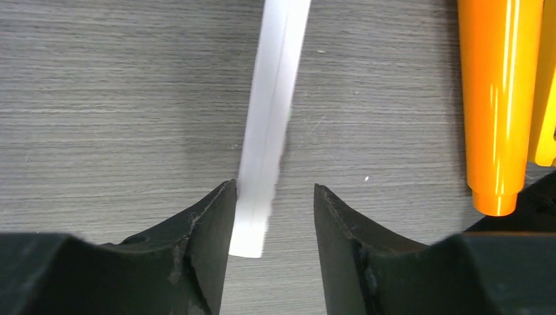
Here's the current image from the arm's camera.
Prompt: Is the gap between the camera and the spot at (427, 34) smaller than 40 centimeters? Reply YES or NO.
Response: YES

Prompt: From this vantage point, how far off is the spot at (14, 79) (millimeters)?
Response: Roughly 148 millimeters.

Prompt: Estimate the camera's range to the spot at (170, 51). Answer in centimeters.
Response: I'd say 15.3 centimeters.

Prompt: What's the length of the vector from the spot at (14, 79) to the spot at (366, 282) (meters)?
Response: Around 0.193 meters, point to point.

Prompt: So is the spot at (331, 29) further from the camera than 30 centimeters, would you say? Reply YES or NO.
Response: NO

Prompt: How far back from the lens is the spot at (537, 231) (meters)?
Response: About 0.203 meters.

